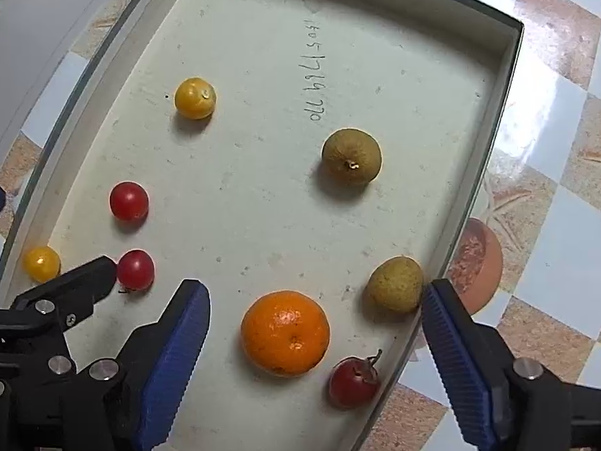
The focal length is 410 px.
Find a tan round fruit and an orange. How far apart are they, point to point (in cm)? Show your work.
Tan round fruit: pixel (396, 283), depth ~ 17.6 cm
Orange: pixel (285, 326), depth ~ 16.7 cm
Offset in the image plane ~ 5.1 cm
Depth offset = 17.6 - 16.7 = 0.9 cm
Total distance = sqrt(offset in the image plane**2 + depth offset**2) = sqrt(5.1**2 + 0.9**2) = 5.2 cm
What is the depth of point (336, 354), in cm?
19.2
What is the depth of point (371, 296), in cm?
19.7
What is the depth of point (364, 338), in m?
0.19
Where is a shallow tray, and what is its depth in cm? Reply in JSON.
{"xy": [415, 63], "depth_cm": 22.1}
